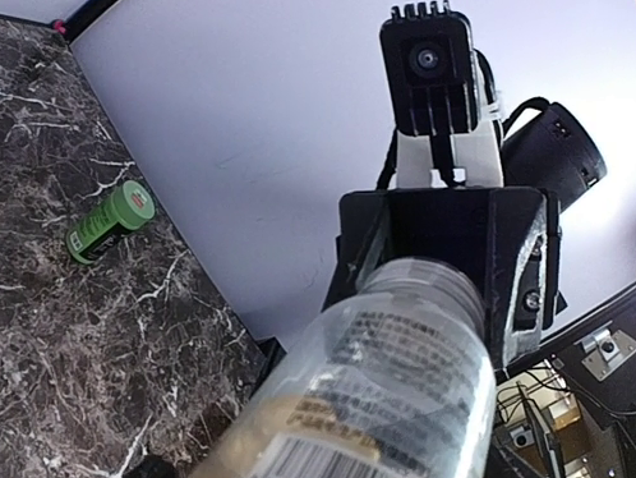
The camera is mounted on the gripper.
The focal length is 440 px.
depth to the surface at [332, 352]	0.079m
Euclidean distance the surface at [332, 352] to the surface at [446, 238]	0.117m
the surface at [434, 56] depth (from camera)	0.159m
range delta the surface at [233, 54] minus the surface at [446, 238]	0.518m
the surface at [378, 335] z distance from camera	0.081m
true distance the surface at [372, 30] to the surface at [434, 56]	0.580m
